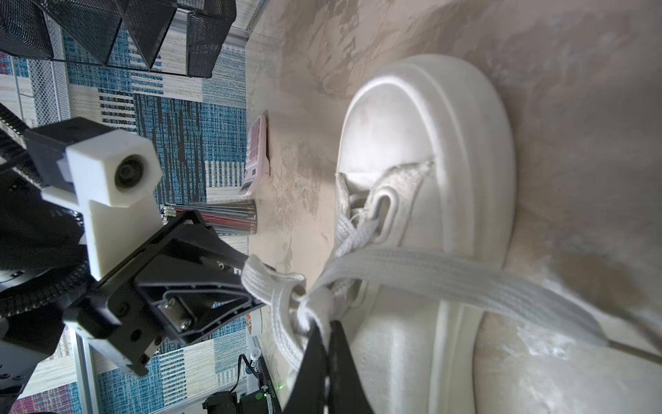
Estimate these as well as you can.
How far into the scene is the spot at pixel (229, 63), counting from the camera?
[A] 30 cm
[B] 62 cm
B
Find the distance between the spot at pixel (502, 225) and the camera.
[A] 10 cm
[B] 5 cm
A
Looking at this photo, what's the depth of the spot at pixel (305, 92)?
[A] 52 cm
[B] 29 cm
B
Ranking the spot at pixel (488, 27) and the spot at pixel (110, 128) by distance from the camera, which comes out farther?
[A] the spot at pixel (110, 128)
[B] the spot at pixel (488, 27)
A
